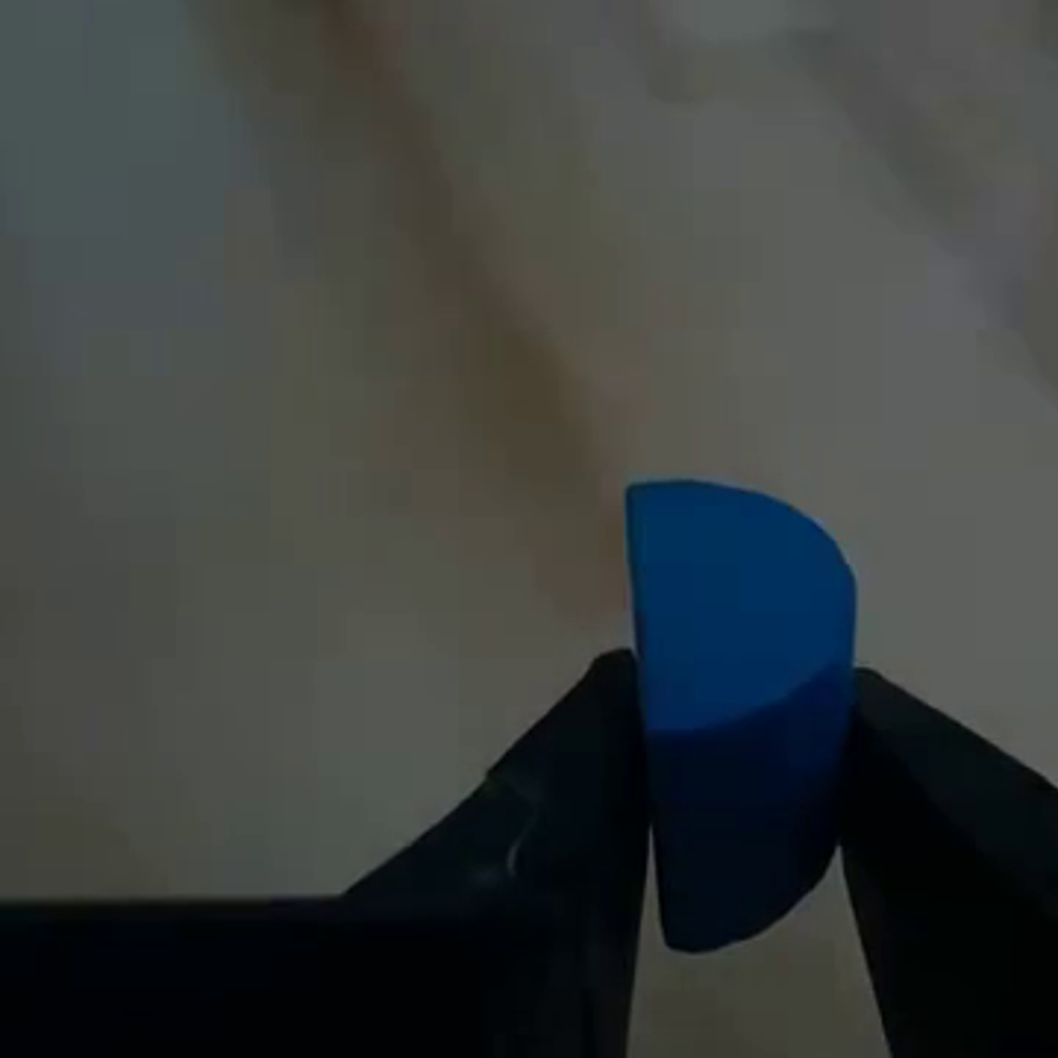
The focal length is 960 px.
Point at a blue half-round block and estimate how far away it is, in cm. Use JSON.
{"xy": [733, 692], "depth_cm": 7.7}
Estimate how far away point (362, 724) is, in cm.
16.1
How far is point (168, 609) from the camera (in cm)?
16.6
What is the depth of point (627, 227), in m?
0.234
